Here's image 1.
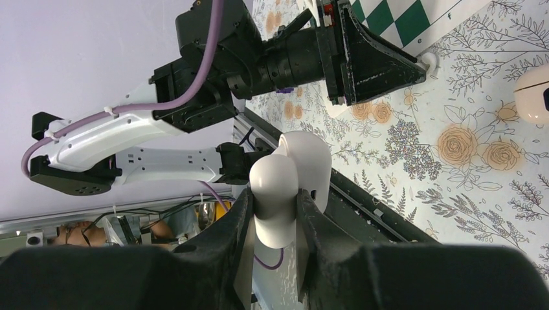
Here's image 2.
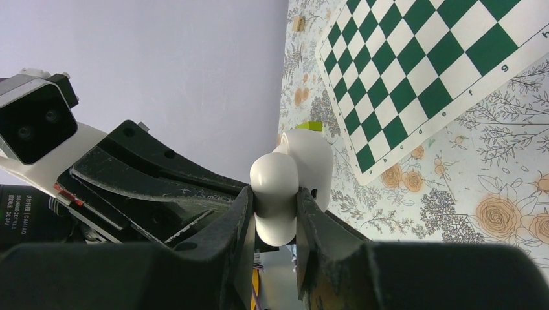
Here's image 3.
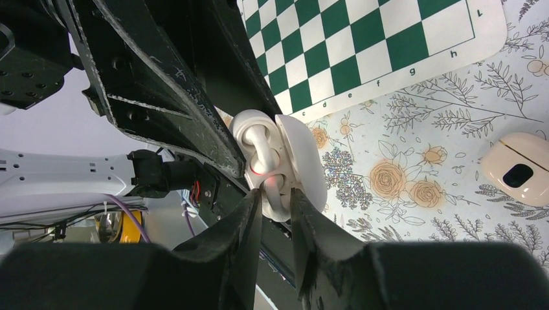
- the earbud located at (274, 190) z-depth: 0.143 metres.
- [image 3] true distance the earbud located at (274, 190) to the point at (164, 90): 0.074 metres.
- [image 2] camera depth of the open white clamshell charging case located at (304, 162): 0.149 metres.
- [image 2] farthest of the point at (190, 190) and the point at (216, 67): The point at (216, 67).
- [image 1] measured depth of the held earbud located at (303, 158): 0.148 metres.
